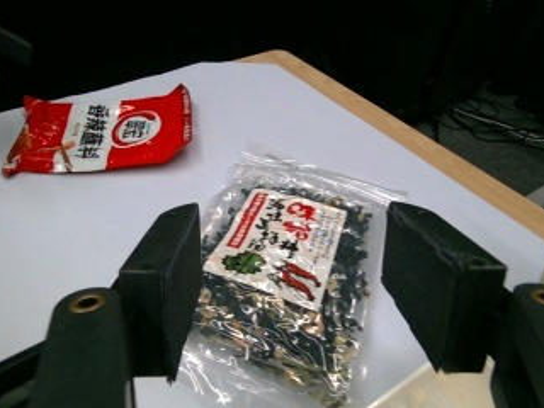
1. The point at [368, 351] and the point at [415, 45]: how much farther off is the second one? Reply in plain English.
1218 mm farther.
2. The point at [148, 361] or the point at [362, 82]: which one is nearer the camera? Reply in plain English.
It looks like the point at [148, 361] is nearer.
3. I'd like the distance from the camera to the point at [398, 191]. Reply in plain English.
422 mm or so.
4. distance from the point at [415, 45] to the point at [390, 141]? Reply in plain English.
It comes to 1238 mm.
5. Estimate the true distance between the point at [368, 351] and the point at [362, 82]. Reply in plain English.
I'd say 1642 mm.
